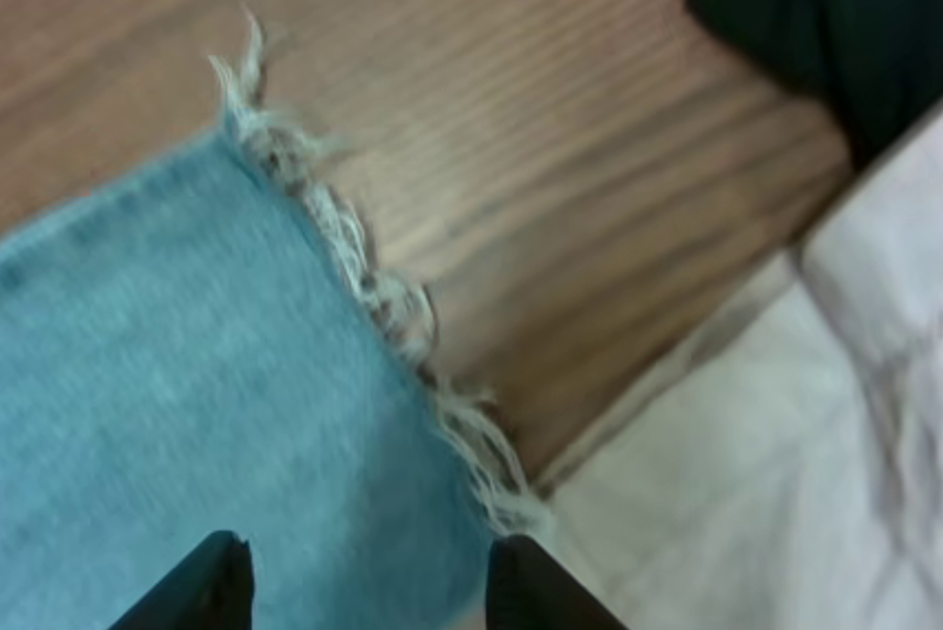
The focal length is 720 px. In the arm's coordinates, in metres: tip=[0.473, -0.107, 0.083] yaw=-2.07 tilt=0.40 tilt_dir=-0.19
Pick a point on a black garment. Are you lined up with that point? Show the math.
Black garment: pixel (882, 5)
Going straight down, the gripper lands at: (413, 431)
Offset right in the image ≈ 0.095 m
Offset up in the image ≈ 0.094 m
Image right, in the arm's axes = (cos(yaw), sin(yaw)) = (cos(-2.07), sin(-2.07)) = (-0.479, -0.878)
Image up, in the arm's axes = (-sin(yaw), cos(yaw)) = (0.878, -0.479)
Move = offset right · image right + offset up · image up = 0.095 · (-0.479, -0.878) + 0.094 · (0.878, -0.479) = (0.037, -0.128) m
Goal = tip + move = (0.473, -0.107) + (0.037, -0.128) = (0.510, -0.235) m
Length of the move = √(0.037² + (-0.128)²) = 0.133 m
Lined up (within 0.02 m)? 0.133 ≥ 0.02, so no
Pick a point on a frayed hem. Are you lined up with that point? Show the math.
Frayed hem: pixel (374, 299)
Going straight down, the gripper lands at: (413, 431)
Offset right in the image ≈ -0.010 m
Offset up in the image ≈ 0.033 m
Image right, in the arm's axes = (cos(yaw), sin(yaw)) = (cos(-2.07), sin(-2.07)) = (-0.479, -0.878)
Image up, in the arm's axes = (-sin(yaw), cos(yaw)) = (0.878, -0.479)
Move = offset right · image right + offset up · image up = -0.010 · (-0.479, -0.878) + 0.033 · (0.878, -0.479) = (0.034, -0.007) m
Goal = tip + move = (0.473, -0.107) + (0.034, -0.007) = (0.507, -0.114) m
Length of the move = √(0.034² + (-0.007)²) = 0.035 m
Lined up (within 0.02 m)? 0.035 ≥ 0.02, so no
